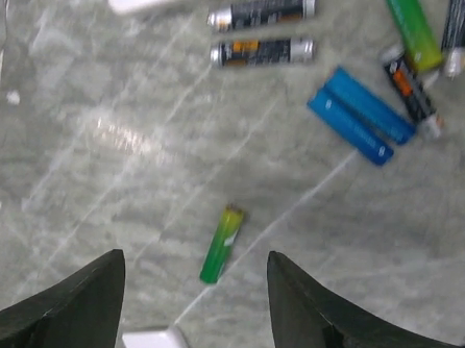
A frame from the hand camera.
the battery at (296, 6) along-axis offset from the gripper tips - 8 centimetres
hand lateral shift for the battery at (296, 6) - Right 4 centimetres
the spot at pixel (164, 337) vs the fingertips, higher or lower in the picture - Lower
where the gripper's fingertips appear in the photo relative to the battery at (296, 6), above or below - Below
